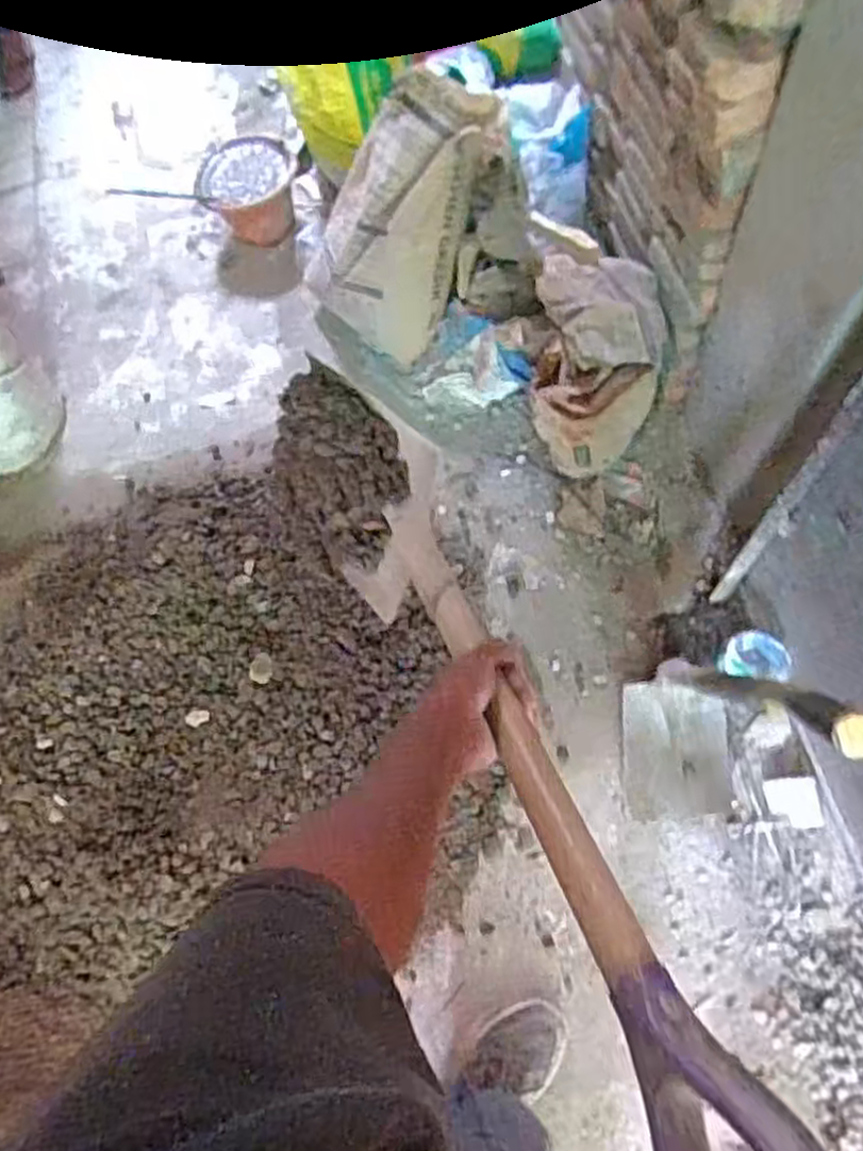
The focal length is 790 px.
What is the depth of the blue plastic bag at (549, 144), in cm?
154.7
